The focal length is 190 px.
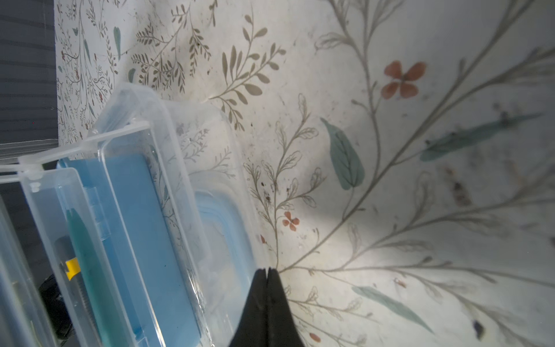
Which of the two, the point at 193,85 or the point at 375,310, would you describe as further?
the point at 193,85

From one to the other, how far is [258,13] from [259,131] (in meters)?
0.06

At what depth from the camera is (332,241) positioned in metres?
0.11

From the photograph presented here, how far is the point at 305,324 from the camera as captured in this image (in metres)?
0.14

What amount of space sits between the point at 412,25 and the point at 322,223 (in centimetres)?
8.9

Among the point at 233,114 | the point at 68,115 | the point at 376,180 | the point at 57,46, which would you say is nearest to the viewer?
the point at 376,180

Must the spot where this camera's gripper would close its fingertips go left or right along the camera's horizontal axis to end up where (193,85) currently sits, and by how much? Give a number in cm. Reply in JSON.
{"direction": "left", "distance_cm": 5.6}

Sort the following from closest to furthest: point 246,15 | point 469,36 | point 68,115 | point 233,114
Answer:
point 469,36 → point 246,15 → point 233,114 → point 68,115

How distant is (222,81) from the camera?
131 mm

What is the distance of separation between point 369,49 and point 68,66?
51.7 cm

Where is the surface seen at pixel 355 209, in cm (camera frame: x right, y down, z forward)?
(4.3, 1.9, 9.6)

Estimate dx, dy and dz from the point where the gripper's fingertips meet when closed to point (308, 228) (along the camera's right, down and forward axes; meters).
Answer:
(0.025, -0.017, 0.022)

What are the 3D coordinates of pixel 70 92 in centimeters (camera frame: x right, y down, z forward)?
(-40.0, -14.6, 39.4)

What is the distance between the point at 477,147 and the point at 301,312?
13.1cm

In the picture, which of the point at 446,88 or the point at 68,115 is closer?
the point at 446,88

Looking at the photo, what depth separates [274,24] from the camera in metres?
0.10

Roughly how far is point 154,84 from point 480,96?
0.22 metres

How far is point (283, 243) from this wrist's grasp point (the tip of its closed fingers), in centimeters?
3.9

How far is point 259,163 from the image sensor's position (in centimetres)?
12.8

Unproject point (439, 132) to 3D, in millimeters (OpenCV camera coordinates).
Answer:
(63, -13, 71)

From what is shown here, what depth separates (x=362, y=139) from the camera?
8.7 centimetres

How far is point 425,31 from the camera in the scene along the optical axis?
0.07 m

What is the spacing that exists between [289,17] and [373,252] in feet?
0.38

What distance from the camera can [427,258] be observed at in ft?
0.27

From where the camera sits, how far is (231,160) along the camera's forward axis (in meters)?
0.14

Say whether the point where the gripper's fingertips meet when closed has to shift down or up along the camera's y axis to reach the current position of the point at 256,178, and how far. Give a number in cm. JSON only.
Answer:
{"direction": "up", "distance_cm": 4.4}

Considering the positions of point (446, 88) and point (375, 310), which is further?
point (375, 310)
